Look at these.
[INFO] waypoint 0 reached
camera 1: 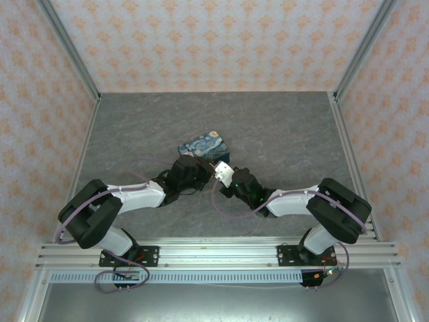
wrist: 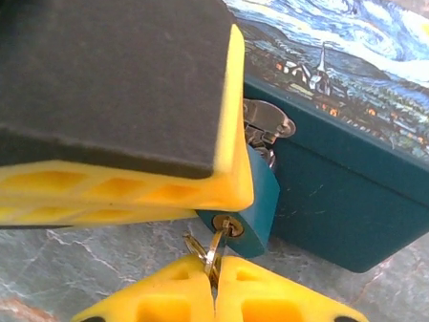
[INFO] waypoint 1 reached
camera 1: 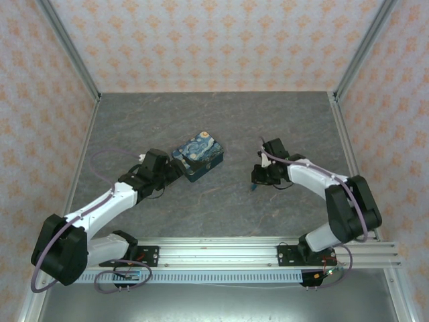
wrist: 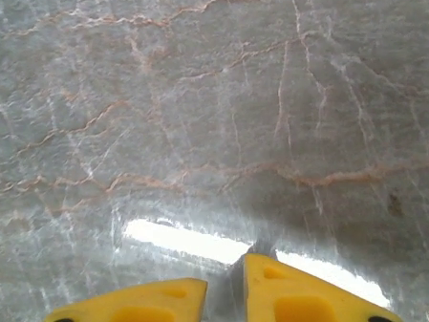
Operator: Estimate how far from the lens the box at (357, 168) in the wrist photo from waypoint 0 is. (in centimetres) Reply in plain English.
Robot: The range from the camera to the box at (357, 168) in the wrist photo from waypoint 0 is 12.9 cm.
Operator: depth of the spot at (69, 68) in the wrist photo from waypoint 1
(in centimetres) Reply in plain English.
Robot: The photo places the spot at (69, 68) in the wrist photo from waypoint 1 at a depth of 13.3 cm.
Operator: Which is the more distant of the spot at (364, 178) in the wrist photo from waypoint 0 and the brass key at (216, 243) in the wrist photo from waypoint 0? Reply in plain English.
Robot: Comparing the brass key at (216, 243) in the wrist photo from waypoint 0 and the spot at (364, 178) in the wrist photo from waypoint 0, the more distant object is the spot at (364, 178) in the wrist photo from waypoint 0.
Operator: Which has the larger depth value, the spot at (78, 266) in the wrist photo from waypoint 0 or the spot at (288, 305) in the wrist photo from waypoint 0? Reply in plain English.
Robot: Given the spot at (78, 266) in the wrist photo from waypoint 0 and the spot at (288, 305) in the wrist photo from waypoint 0, the farther one from the lens is the spot at (78, 266) in the wrist photo from waypoint 0.
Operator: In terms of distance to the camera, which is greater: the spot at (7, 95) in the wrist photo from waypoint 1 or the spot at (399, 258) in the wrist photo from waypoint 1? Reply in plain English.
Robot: Looking at the spot at (7, 95) in the wrist photo from waypoint 1 and the spot at (399, 258) in the wrist photo from waypoint 1, the one further back is the spot at (7, 95) in the wrist photo from waypoint 1.
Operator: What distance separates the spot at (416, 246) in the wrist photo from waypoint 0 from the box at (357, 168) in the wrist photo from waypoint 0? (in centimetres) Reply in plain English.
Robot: The distance from the spot at (416, 246) in the wrist photo from waypoint 0 to the box at (357, 168) in the wrist photo from waypoint 0 is 11.7 cm.
